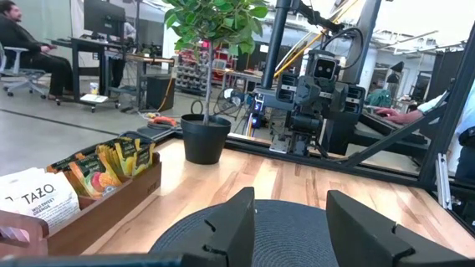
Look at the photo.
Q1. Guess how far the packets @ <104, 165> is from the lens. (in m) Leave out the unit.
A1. 0.370

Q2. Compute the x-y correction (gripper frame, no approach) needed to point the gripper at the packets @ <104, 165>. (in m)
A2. 0.238 to the left, 0.086 down

